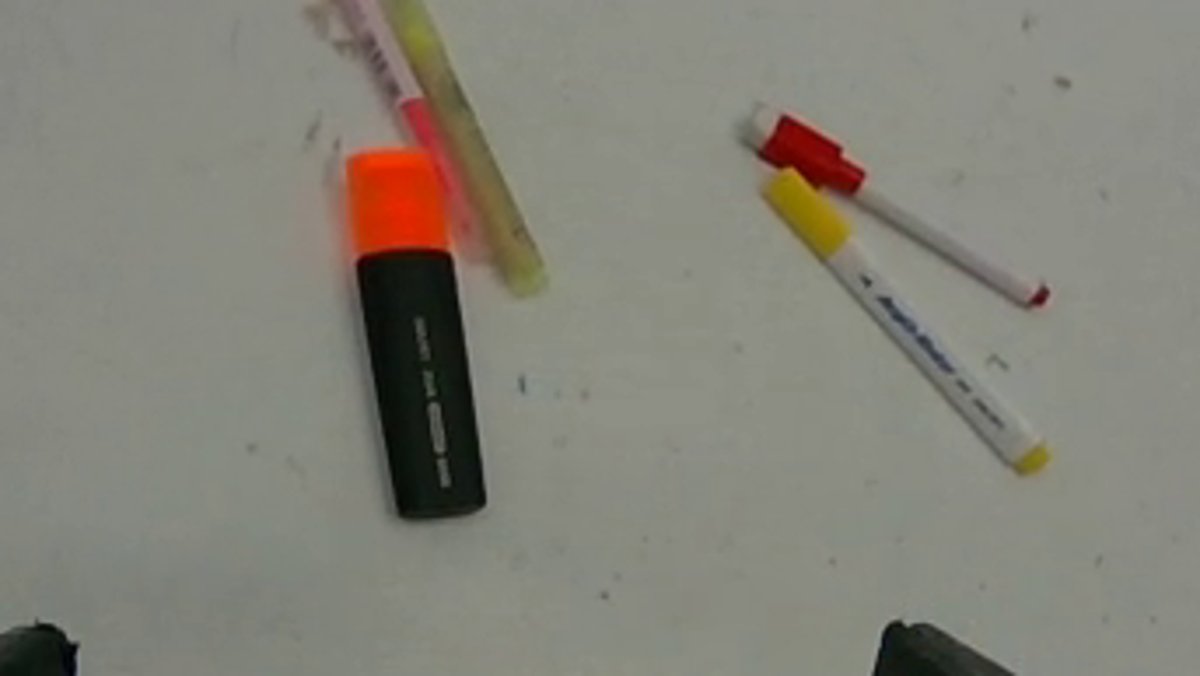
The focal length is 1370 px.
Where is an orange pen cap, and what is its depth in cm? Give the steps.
Pixel: (393, 201)
Endpoints: (348, 206), (446, 198)
Apparent size = √((446 − 348)² + (206 − 198)²) = 98 px
Real size ≈ 2.7 cm
Distance = focal length × real size / apparent size = 1370 × 2.7 / 98 = 37.7 cm
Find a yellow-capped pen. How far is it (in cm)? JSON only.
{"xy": [893, 309], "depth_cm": 42.5}
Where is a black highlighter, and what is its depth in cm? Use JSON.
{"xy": [418, 380], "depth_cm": 36.2}
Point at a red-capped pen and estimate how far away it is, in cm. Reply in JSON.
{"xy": [886, 197], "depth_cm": 44.0}
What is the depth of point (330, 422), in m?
0.366
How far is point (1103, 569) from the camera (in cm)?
41.9
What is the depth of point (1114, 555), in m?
0.422
